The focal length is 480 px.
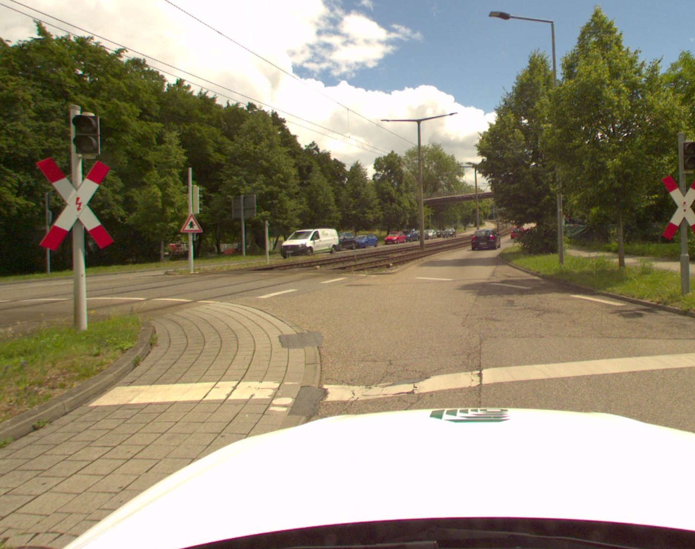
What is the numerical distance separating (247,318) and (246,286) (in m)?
6.17

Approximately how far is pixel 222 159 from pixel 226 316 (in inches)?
1229

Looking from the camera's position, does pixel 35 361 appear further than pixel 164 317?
No

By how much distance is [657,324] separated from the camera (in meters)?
6.62

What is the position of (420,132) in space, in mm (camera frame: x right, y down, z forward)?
(5818, -11013, 36800)

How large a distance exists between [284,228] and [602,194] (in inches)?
1211

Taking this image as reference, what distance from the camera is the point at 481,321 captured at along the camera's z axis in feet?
25.1

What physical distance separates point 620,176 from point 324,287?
8.31m

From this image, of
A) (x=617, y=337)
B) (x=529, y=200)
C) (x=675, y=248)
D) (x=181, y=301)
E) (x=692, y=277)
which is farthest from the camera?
(x=529, y=200)

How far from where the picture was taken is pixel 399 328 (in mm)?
7588

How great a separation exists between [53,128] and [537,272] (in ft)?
90.1

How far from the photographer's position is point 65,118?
33.5m

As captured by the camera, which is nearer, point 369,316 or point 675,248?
point 369,316

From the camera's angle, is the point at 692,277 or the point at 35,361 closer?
the point at 35,361

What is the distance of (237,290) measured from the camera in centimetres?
1354

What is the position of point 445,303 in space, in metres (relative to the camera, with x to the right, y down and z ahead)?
(2.05, 0.59, 9.74)

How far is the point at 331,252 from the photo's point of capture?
115 feet

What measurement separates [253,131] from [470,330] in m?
34.4

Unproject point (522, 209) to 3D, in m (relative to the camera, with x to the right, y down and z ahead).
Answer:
(7.99, -2.86, 20.47)

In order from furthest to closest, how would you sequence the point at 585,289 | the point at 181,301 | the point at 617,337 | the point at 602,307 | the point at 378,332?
the point at 181,301 > the point at 585,289 > the point at 602,307 > the point at 378,332 > the point at 617,337

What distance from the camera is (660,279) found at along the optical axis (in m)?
9.13

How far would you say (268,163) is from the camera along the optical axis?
38.2m

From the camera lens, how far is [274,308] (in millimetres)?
10186
